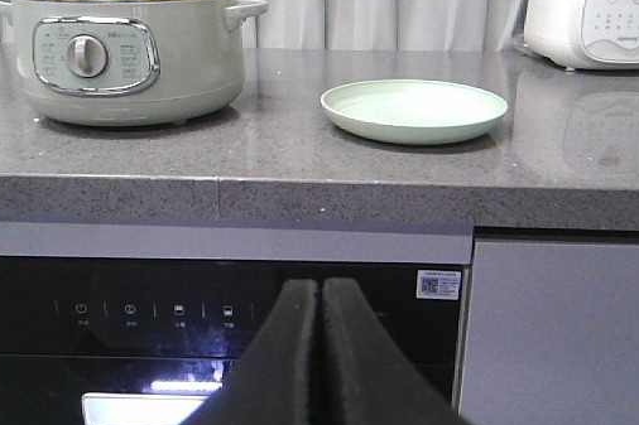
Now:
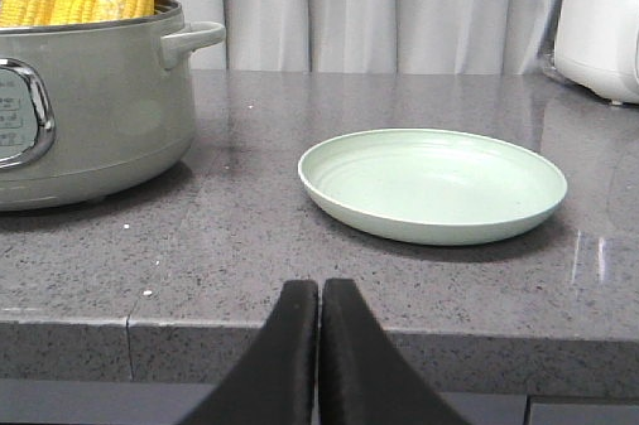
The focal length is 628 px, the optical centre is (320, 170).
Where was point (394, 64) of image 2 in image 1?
[395, 43]
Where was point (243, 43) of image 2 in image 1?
[270, 26]
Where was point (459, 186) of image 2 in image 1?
[435, 115]
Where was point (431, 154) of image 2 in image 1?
[416, 96]
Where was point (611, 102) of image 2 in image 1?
[566, 69]
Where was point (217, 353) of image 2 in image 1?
[273, 199]
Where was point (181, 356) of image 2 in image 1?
[250, 201]
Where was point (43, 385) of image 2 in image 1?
[161, 224]
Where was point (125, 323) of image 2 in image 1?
[217, 179]
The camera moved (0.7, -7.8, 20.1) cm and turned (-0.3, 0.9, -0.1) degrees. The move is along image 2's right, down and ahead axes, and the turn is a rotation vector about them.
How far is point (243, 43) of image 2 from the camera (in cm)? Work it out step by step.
Same point in image 1: (270, 26)
Lens distortion: small
With the camera's turn undone = (270, 26) rotated by (0.3, -0.9, 0.1) degrees = (260, 22)
Disparity in y = 22 - 43 = -21 px
Pixels from centre = 22 - 170 = -148 px
Depth = (focal length * move down - pixels from centre * move ahead) / disparity = (628 * (-7.8) - (-148) * 20.1) / (-21) = (-4898.4 - (-2974.8)) / (-21) = -1923.6 / (-21) = 91.6 cm
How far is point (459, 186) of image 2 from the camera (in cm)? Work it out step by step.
Same point in image 1: (435, 115)
Lens distortion: small
With the camera's turn undone = (435, 115) rotated by (0.3, -0.9, 0.1) degrees = (425, 112)
Disparity in y = 112 - 186 = -74 px
Pixels from centre = 112 - 170 = -58 px
Depth = (focal length * move down - pixels from centre * move ahead) / disparity = (628 * (-7.8) - (-58) * 20.1) / (-74) = (-4898.4 - (-1165.8)) / (-74) = -3732.6 / (-74) = 50.4 cm
